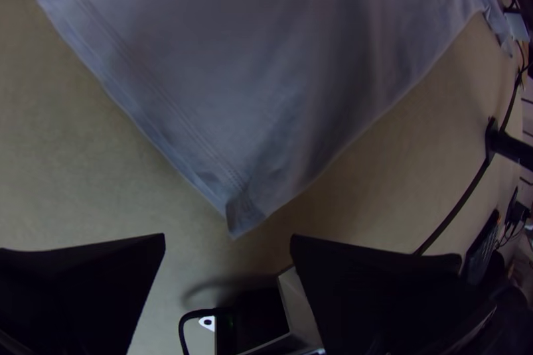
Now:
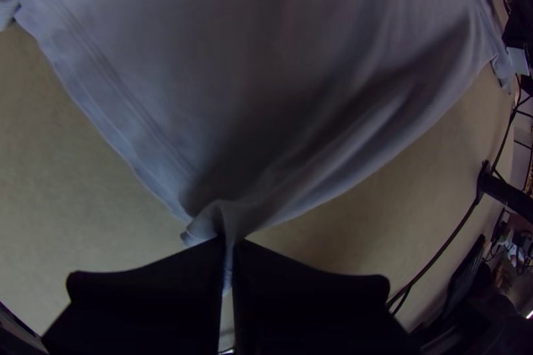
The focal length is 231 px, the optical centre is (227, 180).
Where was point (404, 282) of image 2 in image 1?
[413, 246]
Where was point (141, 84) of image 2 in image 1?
[118, 19]
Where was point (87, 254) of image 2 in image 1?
[64, 186]
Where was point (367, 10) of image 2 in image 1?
out of view
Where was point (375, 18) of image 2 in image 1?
out of view
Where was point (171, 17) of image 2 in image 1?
out of view
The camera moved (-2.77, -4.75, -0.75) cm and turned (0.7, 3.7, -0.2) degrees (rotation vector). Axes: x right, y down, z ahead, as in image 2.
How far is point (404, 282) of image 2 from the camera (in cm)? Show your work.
In image 1: (413, 246)
Lens distortion: too large to triangulate
Estimated depth: about 18.3 cm
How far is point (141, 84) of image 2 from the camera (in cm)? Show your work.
In image 1: (118, 19)
Lens distortion: too large to triangulate
Estimated depth: about 10.6 cm
